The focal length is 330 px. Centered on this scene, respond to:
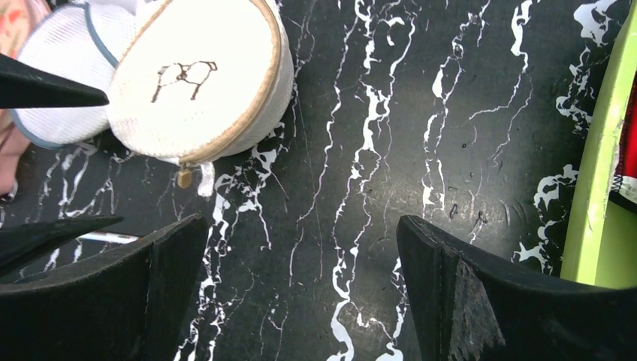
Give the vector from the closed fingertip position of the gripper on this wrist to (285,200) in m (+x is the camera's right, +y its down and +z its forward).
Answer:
(-0.023, -0.001, 0.161)

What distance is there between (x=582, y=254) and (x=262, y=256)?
239 mm

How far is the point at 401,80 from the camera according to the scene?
0.299 m

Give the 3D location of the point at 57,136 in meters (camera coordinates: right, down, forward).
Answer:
(-0.275, -0.050, 0.339)

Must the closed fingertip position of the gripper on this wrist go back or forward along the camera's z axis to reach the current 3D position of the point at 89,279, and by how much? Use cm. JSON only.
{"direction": "back", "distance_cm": 7.6}

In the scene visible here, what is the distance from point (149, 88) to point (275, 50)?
0.111 metres

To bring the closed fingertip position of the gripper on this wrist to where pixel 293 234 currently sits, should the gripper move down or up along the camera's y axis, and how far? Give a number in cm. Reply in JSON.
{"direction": "down", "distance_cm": 3.0}

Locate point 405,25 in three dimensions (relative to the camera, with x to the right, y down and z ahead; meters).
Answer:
(0.082, -0.150, 0.307)

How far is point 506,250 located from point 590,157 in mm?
90

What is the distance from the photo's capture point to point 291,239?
303 mm

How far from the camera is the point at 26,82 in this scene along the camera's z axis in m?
0.182

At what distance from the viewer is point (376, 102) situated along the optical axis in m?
0.302

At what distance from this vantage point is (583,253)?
0.176 metres

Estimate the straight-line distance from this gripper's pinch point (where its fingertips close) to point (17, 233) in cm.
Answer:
14.4

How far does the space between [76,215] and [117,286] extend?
37.3 cm

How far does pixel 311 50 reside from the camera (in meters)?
0.328

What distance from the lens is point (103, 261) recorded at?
87mm

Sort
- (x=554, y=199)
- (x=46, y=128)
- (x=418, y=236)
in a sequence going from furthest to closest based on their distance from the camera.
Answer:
(x=46, y=128) → (x=554, y=199) → (x=418, y=236)

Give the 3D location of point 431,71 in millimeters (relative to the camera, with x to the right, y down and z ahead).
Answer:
(102, -101, 294)

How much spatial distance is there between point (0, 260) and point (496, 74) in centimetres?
35.8

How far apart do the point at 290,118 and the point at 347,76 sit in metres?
0.069

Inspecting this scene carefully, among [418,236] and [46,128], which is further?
[46,128]

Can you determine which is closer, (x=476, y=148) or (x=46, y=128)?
(x=476, y=148)

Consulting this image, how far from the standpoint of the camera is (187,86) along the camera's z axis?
9.72 inches

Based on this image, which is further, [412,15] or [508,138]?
[412,15]

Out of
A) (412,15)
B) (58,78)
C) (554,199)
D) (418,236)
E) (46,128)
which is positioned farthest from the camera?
(46,128)

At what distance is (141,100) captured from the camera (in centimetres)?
25.4
